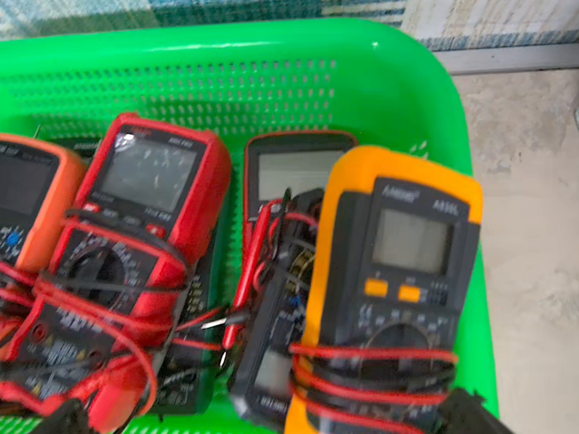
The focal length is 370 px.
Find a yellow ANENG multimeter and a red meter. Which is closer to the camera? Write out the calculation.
Yellow ANENG multimeter: pixel (402, 207), depth ≈ 15.7 cm
Red meter: pixel (133, 244), depth ≈ 20.4 cm
Depths: 15.7 < 20.4
Closer: yellow ANENG multimeter
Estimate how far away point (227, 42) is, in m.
0.233
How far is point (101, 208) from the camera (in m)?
0.229
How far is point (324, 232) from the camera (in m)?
0.166
